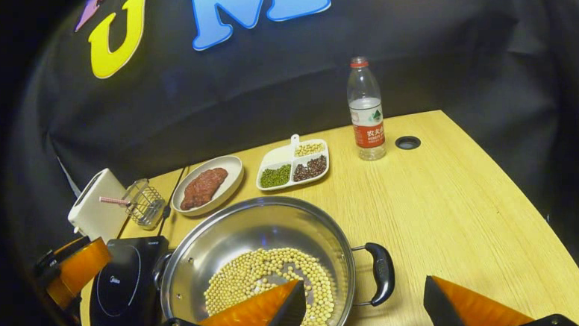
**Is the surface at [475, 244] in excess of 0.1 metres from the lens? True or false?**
true

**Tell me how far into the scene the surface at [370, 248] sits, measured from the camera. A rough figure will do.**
23 centimetres

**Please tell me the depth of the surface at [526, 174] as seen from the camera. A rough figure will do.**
46 centimetres

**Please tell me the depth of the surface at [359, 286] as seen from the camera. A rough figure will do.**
24 centimetres

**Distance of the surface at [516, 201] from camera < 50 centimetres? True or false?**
true

